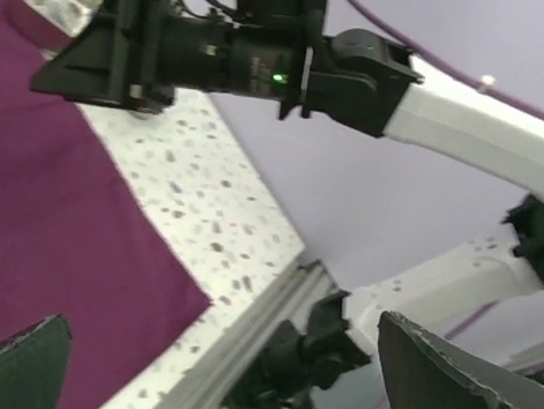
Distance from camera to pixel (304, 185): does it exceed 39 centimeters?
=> yes
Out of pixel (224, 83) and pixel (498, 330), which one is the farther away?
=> pixel (498, 330)
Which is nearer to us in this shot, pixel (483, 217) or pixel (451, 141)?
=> pixel (451, 141)
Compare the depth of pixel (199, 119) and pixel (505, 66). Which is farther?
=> pixel (199, 119)
